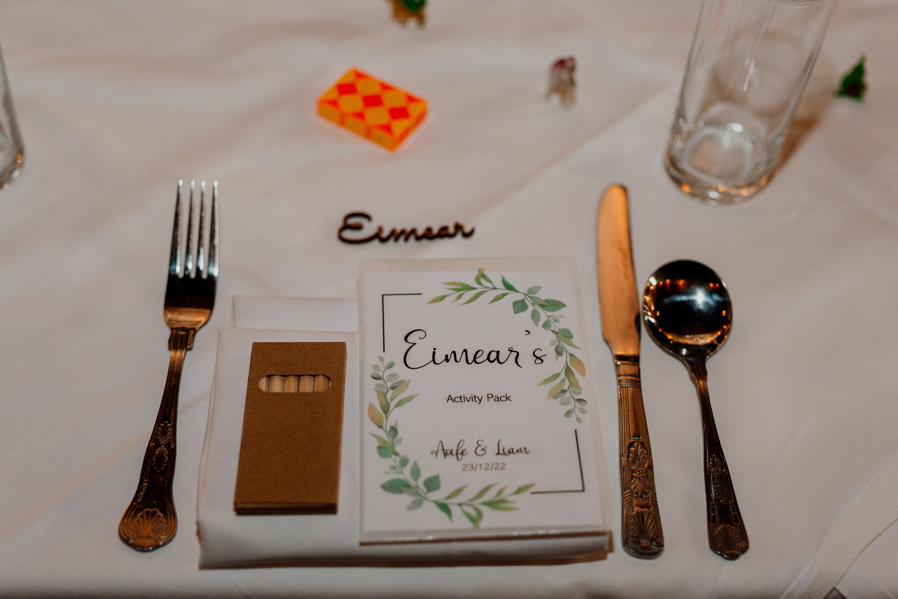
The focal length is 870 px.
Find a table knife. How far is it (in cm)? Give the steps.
Position in the image: (628, 376)
Edges: (610, 188), (645, 557)
Span in pixels = √((645 - 610)² + (557 - 188)²) = 371 px
True span ≈ 18.7 cm
Distance = focal length · true span / span in pixels = 870 · 18.7 / 371 = 43.9 cm
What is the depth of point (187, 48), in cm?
57.4
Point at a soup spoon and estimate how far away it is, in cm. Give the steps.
Position in the image: (691, 341)
Edges: (677, 260), (731, 557)
Span in pixels = √((731 - 677)² + (557 - 260)²) = 302 px
True span ≈ 15.7 cm
Distance = focal length · true span / span in pixels = 870 · 15.7 / 302 = 45.2 cm
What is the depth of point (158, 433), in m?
0.40
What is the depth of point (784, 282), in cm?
49.2
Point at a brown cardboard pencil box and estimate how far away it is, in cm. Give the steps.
Position in the image: (291, 429)
Edges: (280, 512), (303, 343)
Span in pixels = √((303 - 280)² + (512 - 343)²) = 171 px
True span ≈ 7.6 cm
Distance = focal length · true span / span in pixels = 870 · 7.6 / 171 = 38.7 cm
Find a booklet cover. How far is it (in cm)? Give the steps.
Position in the image: (475, 401)
Edges: (456, 262), (494, 539)
Span in pixels = √((494 - 456)² + (539 - 262)²) = 280 px
True span ≈ 13.2 cm
Distance = focal length · true span / span in pixels = 870 · 13.2 / 280 = 41.0 cm
